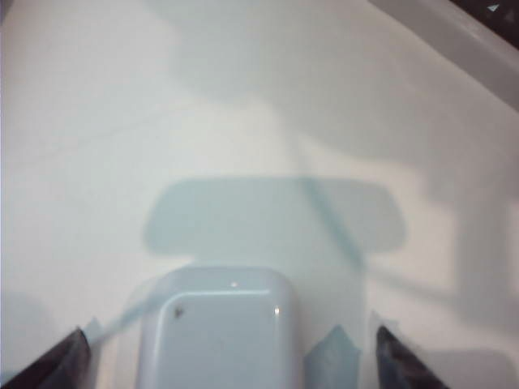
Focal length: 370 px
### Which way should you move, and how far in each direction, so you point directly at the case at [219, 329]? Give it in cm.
0.3 cm to the left / 0.2 cm up

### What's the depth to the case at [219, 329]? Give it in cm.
9.6 cm

